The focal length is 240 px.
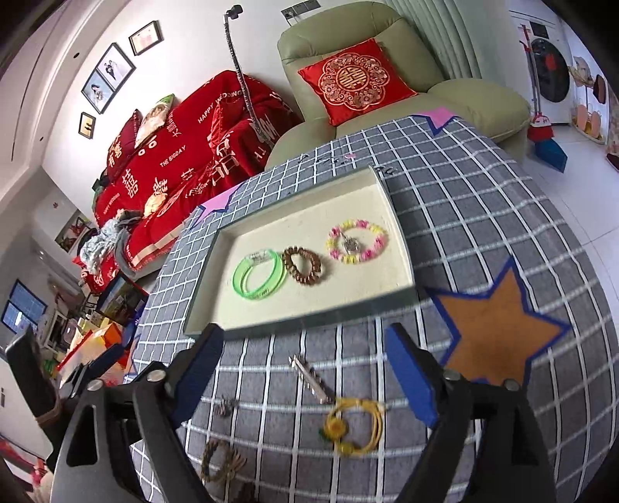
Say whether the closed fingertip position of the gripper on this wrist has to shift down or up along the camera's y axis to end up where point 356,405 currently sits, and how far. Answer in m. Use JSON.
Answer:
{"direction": "down", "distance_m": 0.082}

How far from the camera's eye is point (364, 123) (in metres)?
0.77

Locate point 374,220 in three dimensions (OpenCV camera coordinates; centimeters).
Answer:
(9.0, -5.6, 28.9)

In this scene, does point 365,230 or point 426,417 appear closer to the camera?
point 426,417

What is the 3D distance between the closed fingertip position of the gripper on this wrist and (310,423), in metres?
0.12

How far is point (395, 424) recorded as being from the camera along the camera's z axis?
0.15 meters

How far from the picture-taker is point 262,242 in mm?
378

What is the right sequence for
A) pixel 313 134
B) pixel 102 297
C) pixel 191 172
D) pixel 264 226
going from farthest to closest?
pixel 191 172
pixel 313 134
pixel 102 297
pixel 264 226

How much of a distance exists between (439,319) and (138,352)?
1.693ft

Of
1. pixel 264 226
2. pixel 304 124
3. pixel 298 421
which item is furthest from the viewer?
pixel 304 124

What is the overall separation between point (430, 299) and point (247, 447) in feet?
0.76

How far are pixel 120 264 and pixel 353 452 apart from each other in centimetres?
205.2

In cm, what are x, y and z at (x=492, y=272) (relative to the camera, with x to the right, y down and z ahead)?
(18.2, 0.8, 17.5)

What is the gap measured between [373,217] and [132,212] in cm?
212.6

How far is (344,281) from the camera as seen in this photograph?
10.05 inches

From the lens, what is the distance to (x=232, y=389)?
0.24 metres

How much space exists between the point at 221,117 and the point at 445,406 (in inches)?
49.02

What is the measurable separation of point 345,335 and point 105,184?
2733mm

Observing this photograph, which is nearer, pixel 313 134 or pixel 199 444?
pixel 199 444

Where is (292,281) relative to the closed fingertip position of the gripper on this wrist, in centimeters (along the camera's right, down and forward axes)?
(-1.4, -1.6, 16.2)

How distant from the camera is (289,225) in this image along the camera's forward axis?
367 millimetres

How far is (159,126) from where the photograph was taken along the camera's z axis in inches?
51.89

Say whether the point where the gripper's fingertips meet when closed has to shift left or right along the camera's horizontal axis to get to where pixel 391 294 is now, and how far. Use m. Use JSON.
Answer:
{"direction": "right", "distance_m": 0.072}

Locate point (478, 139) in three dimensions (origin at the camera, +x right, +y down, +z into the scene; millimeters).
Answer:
(295, -210, 276)

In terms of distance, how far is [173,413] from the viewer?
0.06 meters

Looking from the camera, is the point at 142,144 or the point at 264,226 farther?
the point at 142,144

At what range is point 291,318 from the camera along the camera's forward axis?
220 mm
